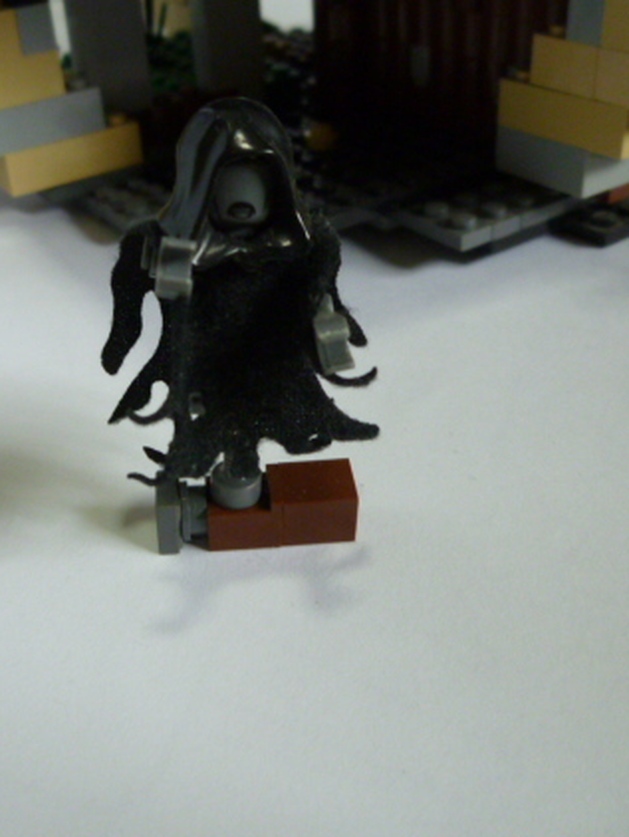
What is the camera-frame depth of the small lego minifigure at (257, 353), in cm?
11.0
